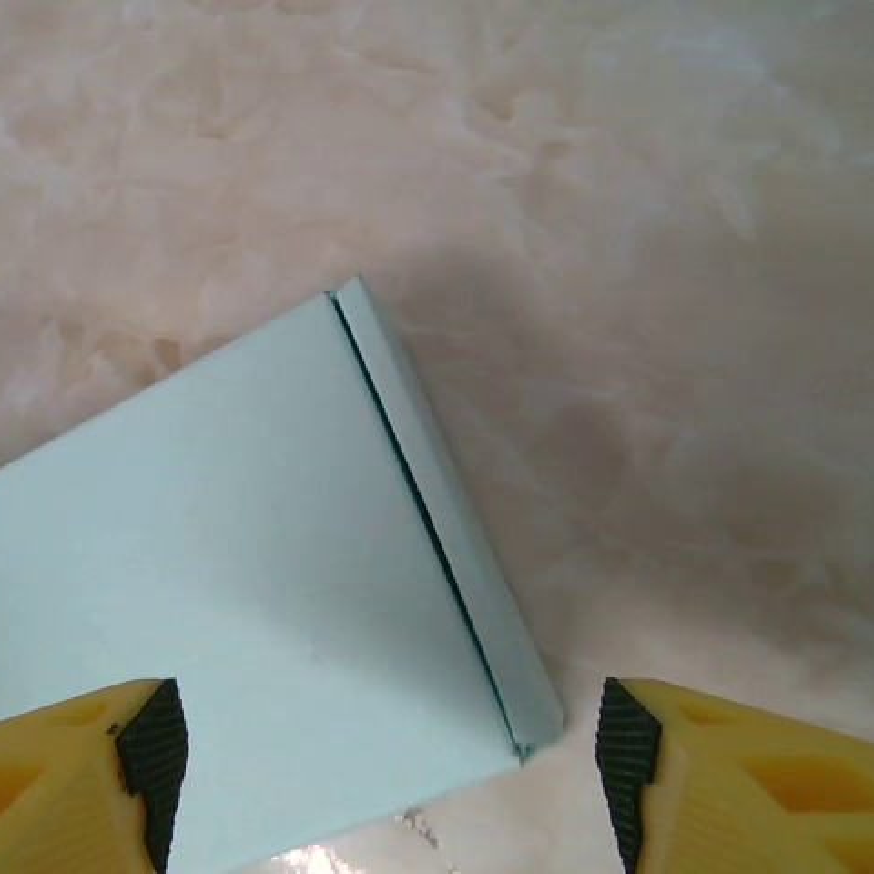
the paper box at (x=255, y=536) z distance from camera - 149 mm
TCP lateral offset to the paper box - Left: 28 mm
